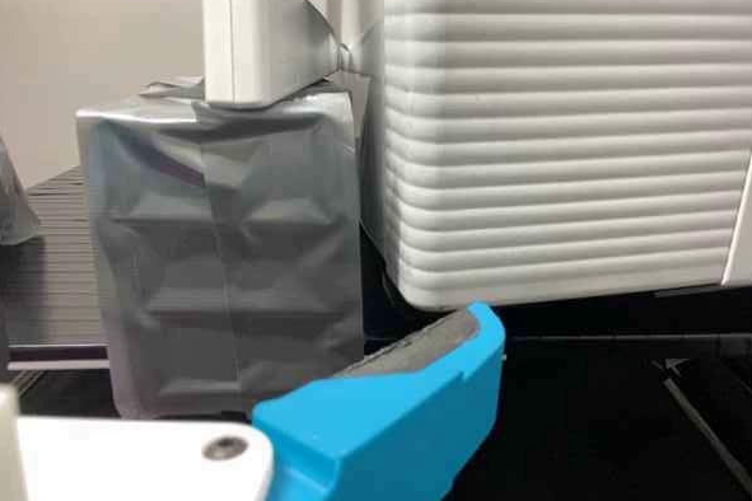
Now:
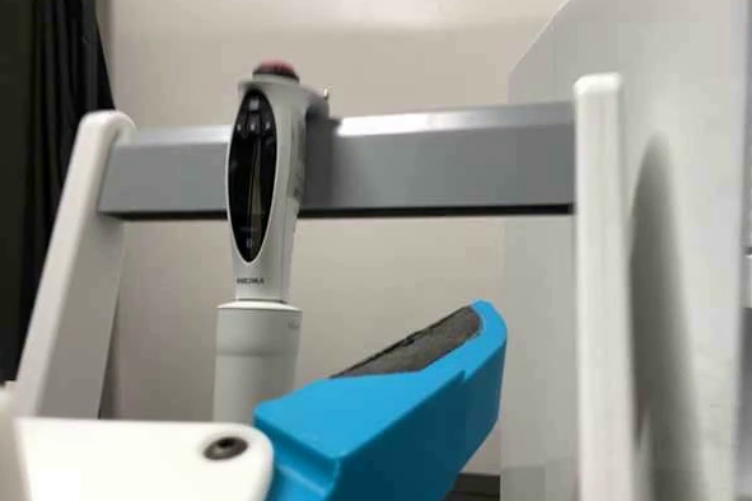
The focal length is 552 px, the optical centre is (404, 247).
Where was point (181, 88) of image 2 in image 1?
out of view
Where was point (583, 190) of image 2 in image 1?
out of view
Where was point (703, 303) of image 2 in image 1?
out of view
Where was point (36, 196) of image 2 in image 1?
out of view
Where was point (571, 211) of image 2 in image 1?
out of view
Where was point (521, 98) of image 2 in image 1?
out of view
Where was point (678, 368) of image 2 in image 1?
out of view
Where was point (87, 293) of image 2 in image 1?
out of view
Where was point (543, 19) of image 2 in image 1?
out of view
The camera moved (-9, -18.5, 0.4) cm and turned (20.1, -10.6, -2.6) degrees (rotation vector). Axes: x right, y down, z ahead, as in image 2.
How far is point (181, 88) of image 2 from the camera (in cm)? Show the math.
In image 1: out of view, so can't triangulate
Estimated depth ≈ 105.7 cm
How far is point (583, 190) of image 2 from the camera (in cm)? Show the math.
In image 1: out of view, so can't triangulate
Estimated depth ≈ 23.9 cm
